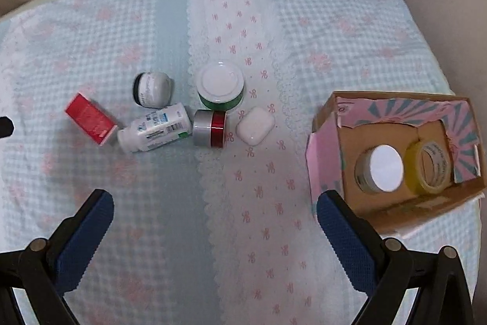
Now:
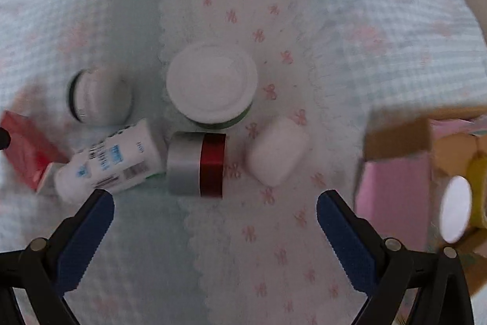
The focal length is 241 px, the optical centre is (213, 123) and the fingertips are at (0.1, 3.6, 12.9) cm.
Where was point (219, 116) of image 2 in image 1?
[222, 100]
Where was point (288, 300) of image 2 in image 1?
[265, 228]
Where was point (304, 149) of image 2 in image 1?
[272, 126]
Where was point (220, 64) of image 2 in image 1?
[223, 74]
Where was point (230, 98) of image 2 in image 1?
[228, 90]
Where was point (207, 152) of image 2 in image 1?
[215, 122]
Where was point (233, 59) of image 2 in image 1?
[231, 72]
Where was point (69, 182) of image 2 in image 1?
[130, 134]
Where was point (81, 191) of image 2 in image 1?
[137, 141]
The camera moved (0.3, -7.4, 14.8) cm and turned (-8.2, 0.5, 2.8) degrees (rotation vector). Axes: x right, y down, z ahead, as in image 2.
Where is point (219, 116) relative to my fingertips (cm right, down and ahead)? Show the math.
Same point in image 1: (222, 100)
Lens distortion: small
With the camera's turn undone = (222, 100) rotated by (8.2, -0.5, -2.8) degrees = (218, 64)
Disparity in y = 64 - 116 = -52 px
Pixels from centre = 64 - 123 = -59 px
Depth = (focal length * move down - pixels from centre * move ahead) / disparity = (241 * (-7.4) - (-59) * 14.8) / (-52) = (-1783.4 - (-873.2)) / (-52) = -910.2 / (-52) = 17.5 cm
Right of the camera = (x - centre x) * depth / focal length = (219 - 213) * 17.5 / 241 = 0.4 cm
Down from the camera = (y - centre y) * depth / focal length = (116 - 123) * 17.5 / 241 = -0.5 cm
Offset = (right, down, depth) - fingertips = (0.4, -0.5, 17.5) - (0.1, 3.6, 12.9) = (0.3, -4.1, 4.6) cm
Between the fingers? no
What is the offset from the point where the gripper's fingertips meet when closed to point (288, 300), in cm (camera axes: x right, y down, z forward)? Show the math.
Same point in image 1: (265, 228)
Lens distortion: too large to triangulate
Estimated depth ≈ 17.6 cm
Right of the camera ≈ 7.2 cm
Down from the camera ≈ 16.9 cm
Offset = (right, down, depth) - fingertips = (7.2, 16.9, 17.6) - (0.1, 3.6, 12.9) = (7.1, 13.3, 4.7) cm
Between the fingers? no
